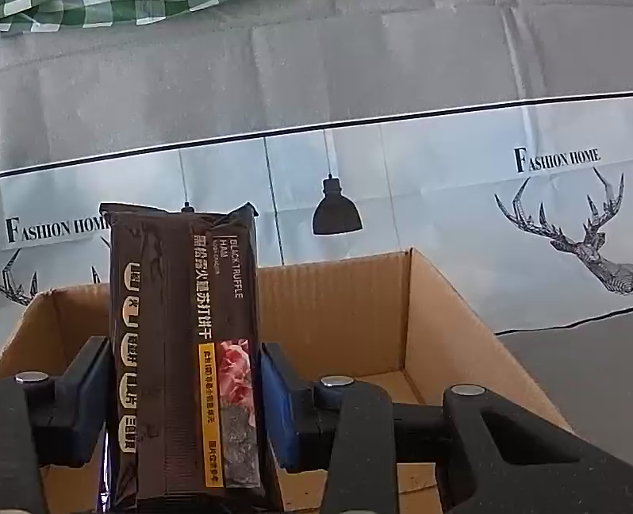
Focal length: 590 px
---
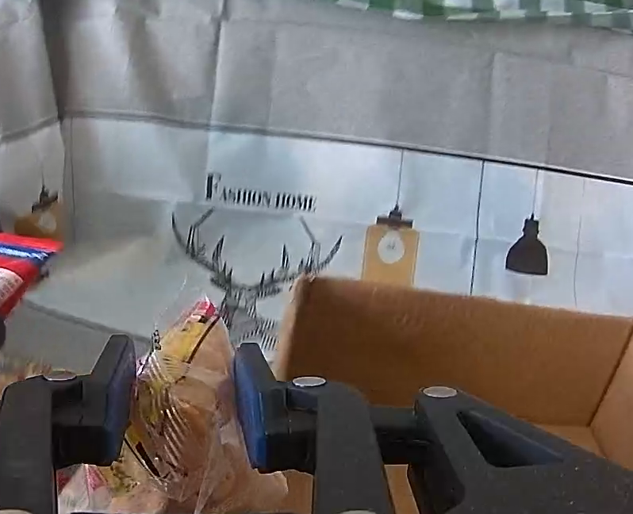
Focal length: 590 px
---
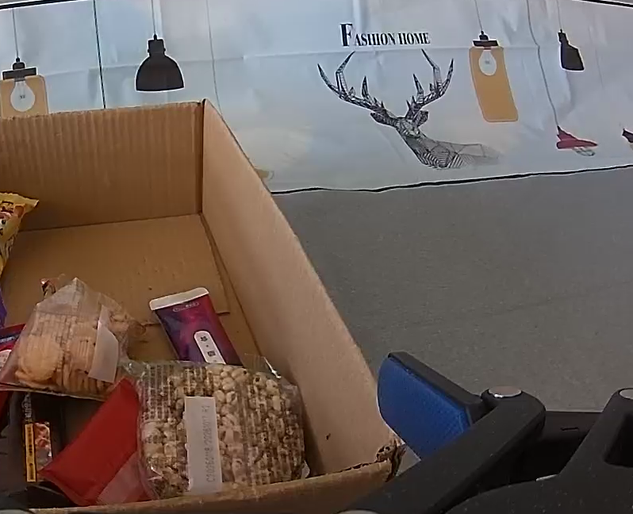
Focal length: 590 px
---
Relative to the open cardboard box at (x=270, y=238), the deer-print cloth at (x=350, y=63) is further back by 16 in.
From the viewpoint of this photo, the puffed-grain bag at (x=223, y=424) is 11 in away.
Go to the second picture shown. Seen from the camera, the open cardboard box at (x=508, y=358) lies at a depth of 17 in.
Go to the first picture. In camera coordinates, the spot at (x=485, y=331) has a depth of 13 in.
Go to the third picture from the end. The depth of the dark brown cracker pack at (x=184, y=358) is 5 in.
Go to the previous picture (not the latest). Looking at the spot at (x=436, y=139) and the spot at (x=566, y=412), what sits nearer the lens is the spot at (x=566, y=412).
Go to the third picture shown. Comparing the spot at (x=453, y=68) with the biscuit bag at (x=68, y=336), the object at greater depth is the spot at (x=453, y=68).
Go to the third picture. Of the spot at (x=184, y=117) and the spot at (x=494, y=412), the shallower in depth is the spot at (x=494, y=412).
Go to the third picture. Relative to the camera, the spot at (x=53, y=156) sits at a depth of 17 in.
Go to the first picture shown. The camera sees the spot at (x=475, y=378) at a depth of 13 in.
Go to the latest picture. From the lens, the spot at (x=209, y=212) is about 19 in away.
